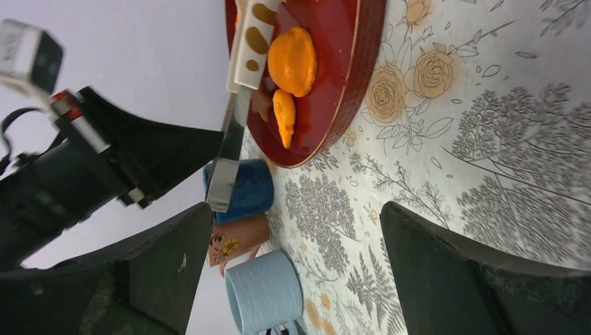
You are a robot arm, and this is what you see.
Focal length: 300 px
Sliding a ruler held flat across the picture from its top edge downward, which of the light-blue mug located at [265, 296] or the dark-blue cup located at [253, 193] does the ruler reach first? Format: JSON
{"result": "the dark-blue cup"}
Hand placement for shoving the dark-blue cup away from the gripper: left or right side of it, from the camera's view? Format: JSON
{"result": "right"}
